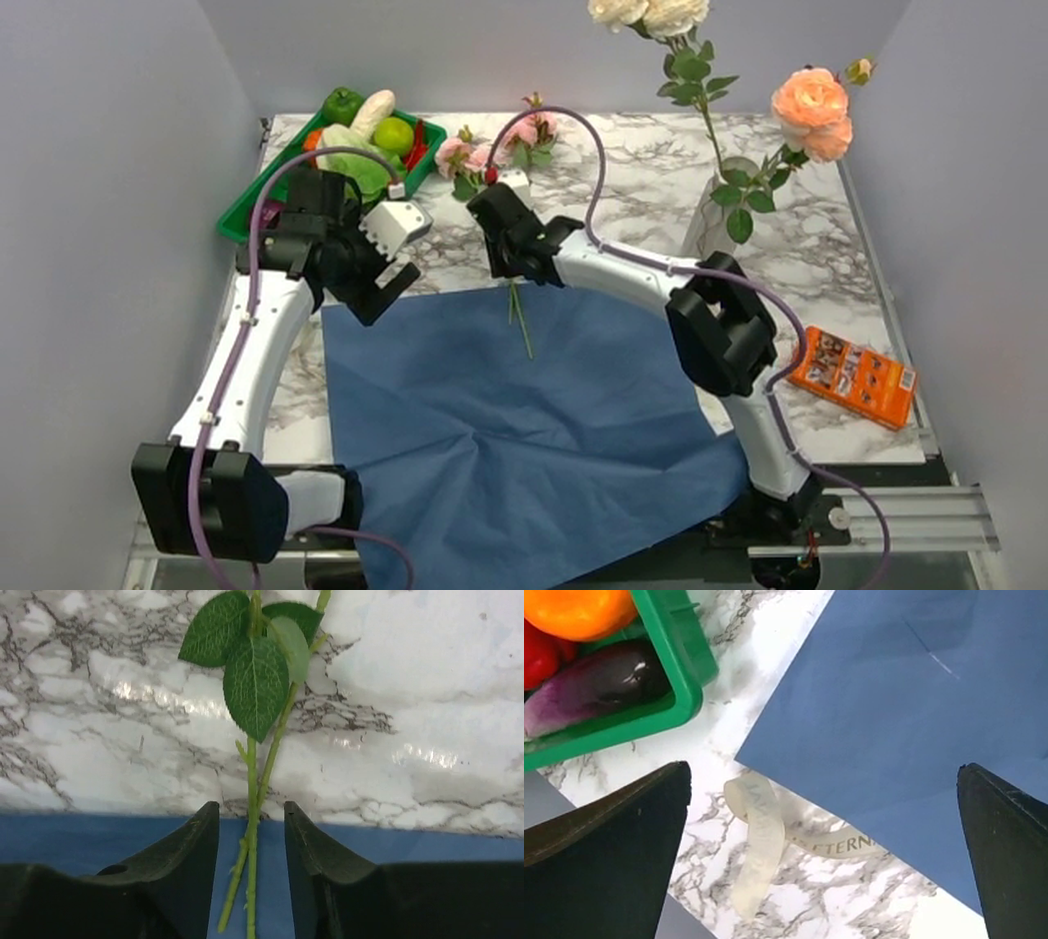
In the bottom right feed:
jaw tips to the loose beige ribbon @ (759, 836) forward along the approach axis: 2.5 inches
side offset from the gripper to the loose beige ribbon @ (759, 836): 2.0 inches left
